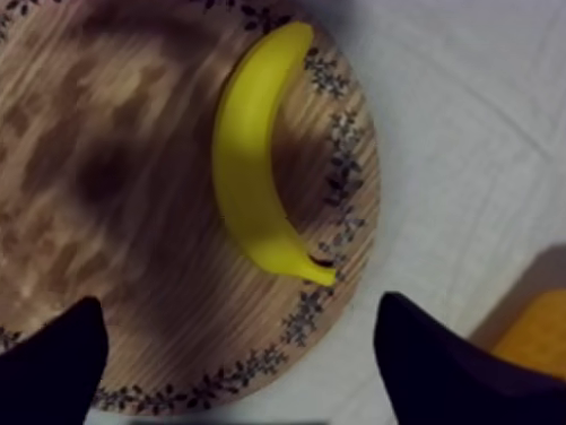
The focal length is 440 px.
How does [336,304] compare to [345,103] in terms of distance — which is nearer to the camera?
[345,103]

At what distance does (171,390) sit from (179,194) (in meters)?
0.131

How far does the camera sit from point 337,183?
0.833ft

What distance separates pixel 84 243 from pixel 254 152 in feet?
0.401

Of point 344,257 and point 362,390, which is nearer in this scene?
point 344,257

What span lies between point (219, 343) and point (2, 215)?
0.163 metres

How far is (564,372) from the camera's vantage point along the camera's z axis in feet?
0.713

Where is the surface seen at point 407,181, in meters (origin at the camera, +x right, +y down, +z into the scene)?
(0.079, -0.020, 0.271)

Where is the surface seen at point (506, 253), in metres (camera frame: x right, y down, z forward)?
(0.166, 0.030, 0.294)

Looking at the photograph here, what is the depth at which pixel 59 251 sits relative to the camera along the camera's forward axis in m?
0.249

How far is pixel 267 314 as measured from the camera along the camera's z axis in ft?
0.873

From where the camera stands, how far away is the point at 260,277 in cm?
26.4

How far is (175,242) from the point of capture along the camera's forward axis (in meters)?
0.257

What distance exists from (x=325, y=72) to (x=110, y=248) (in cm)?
16.5

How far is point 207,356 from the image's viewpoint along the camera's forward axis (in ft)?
0.880

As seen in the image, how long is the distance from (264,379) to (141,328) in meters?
0.086

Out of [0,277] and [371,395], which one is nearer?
[0,277]

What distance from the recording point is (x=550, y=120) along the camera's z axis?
0.913 feet

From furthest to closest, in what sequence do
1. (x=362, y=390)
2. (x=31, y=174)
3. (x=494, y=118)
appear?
1. (x=362, y=390)
2. (x=494, y=118)
3. (x=31, y=174)

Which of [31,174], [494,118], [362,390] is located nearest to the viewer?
[31,174]

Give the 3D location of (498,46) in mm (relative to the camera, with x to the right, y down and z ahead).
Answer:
(151, -114, 262)

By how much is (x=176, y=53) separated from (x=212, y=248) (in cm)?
11.7

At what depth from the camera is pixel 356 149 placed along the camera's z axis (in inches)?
9.85
